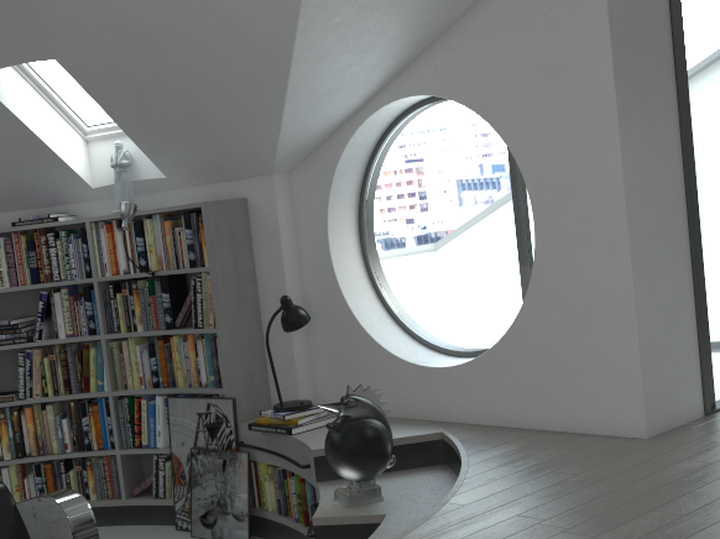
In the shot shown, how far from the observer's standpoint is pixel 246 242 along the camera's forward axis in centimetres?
678

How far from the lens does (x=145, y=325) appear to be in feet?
22.9

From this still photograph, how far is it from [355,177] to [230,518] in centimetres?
218

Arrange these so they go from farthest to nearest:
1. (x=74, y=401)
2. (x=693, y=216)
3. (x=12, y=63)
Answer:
(x=74, y=401)
(x=12, y=63)
(x=693, y=216)

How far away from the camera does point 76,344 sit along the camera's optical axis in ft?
23.7

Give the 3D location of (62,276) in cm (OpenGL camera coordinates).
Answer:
(-196, -4, -710)

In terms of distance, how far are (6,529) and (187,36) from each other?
104 inches

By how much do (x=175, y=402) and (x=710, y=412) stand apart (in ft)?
10.4

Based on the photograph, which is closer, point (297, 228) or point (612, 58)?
point (612, 58)

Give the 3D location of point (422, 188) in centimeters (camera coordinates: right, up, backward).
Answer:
(199, 260, -3594)

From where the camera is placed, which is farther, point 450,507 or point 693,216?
point 693,216

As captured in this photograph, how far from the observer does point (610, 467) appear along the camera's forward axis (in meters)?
4.71

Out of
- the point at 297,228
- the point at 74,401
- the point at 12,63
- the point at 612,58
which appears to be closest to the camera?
the point at 612,58

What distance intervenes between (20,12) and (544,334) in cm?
314

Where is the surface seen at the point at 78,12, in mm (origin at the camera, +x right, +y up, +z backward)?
(-1406, 1285, -5434)

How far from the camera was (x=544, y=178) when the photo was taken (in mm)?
5400

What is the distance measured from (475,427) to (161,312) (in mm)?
2243

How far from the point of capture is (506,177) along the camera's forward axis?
3574 centimetres

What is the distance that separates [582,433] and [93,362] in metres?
3.31

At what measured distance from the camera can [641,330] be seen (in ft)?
17.0

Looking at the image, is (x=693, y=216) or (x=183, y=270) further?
(x=183, y=270)

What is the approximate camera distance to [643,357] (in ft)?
17.0

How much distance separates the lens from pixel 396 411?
628cm
